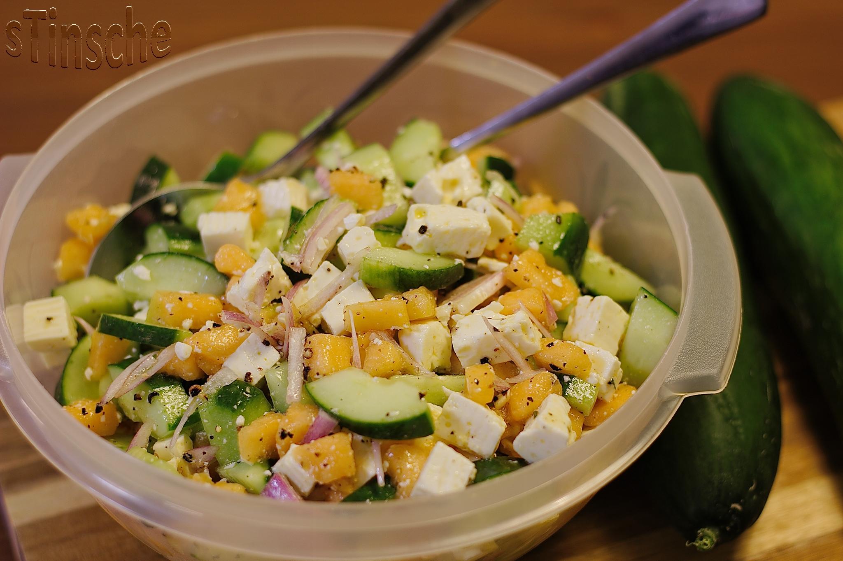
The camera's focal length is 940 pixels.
**Depth reading at the whole cucumber at pixel x=732, y=420? Answer in a sentence.**
In this image, the depth of the whole cucumber at pixel x=732, y=420 is roughly 12.7 in.

**Please report the distance between the lens and the sliced red onion at pixel x=296, y=366. Answer in a sentence.**
The distance between the camera and the sliced red onion at pixel x=296, y=366 comes out to 11.6 in.

**Quick one: depth of the salad? Answer in a sentence.**
The salad has a depth from the camera of 11.9 in.

**By what amount is the point at x=190, y=174 deeper than the feta cheese cube at pixel x=446, y=230? Answer in a sentence.**
In this image, the point at x=190, y=174 is behind the feta cheese cube at pixel x=446, y=230 by roughly 3.7 in.

**I'd like to know the distance between the cucumber slice at pixel x=373, y=405 and the whole cucumber at pixel x=732, y=420. Answer in a sentence.**
Measured point to point, the cucumber slice at pixel x=373, y=405 and the whole cucumber at pixel x=732, y=420 are 5.1 in apart.

**camera to the point at x=314, y=84 distance pls
Answer in a sentence.**
Seen from the camera, the point at x=314, y=84 lies at a depth of 16.0 in.

